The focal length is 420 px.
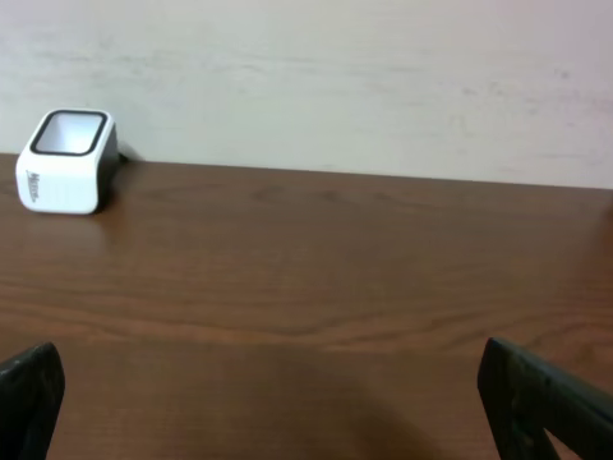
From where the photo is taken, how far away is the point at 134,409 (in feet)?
0.841

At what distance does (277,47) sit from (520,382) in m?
0.517

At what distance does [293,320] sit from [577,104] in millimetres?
516

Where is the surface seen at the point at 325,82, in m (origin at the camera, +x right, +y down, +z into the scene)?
(0.023, -0.195, 0.550)

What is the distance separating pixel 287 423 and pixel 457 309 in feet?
0.638

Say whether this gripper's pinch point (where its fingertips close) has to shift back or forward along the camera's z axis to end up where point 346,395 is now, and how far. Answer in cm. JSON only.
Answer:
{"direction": "forward", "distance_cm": 19.4}

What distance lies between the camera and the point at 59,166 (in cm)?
41.5

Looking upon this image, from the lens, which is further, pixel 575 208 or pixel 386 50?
pixel 575 208

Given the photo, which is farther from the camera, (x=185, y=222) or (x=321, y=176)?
(x=321, y=176)

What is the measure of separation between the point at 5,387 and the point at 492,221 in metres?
0.548

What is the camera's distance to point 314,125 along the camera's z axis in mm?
579

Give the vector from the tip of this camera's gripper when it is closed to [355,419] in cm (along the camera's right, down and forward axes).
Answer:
(4.1, 8.9, 17.9)

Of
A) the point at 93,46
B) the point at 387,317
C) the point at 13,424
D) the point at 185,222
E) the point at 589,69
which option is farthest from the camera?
the point at 589,69

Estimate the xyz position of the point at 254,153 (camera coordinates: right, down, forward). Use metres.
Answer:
(-0.075, -0.110, 0.594)

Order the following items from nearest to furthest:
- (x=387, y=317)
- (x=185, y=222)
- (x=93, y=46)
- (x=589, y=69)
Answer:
(x=387, y=317), (x=185, y=222), (x=93, y=46), (x=589, y=69)

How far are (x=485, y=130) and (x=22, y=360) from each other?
632mm

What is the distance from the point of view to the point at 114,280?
358 mm

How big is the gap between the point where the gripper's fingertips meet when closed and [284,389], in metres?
0.206

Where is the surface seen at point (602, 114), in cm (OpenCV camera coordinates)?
(40.4, -15.9, 60.8)

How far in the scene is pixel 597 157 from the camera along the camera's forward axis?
0.641 m

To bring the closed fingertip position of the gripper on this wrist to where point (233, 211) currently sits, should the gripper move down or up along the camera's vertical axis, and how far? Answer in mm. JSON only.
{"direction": "up", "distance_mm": 57}

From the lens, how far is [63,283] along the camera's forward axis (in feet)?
1.135

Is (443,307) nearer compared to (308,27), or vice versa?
(443,307)

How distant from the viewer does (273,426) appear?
0.261 meters

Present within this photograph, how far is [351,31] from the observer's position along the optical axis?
1.710 feet

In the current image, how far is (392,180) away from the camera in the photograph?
616 mm

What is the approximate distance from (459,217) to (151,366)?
0.407 metres
